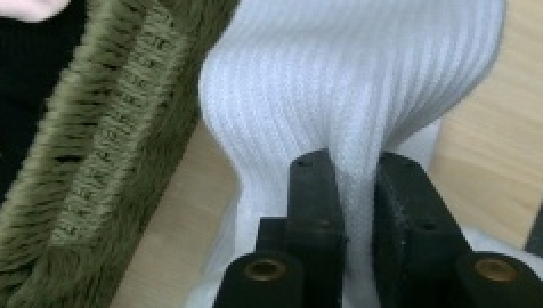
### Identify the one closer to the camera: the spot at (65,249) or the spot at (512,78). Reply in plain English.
It looks like the spot at (65,249) is nearer.

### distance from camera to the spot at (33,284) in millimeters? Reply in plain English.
142 mm, roughly.

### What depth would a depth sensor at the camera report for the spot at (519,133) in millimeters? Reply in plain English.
Maybe 232 mm.

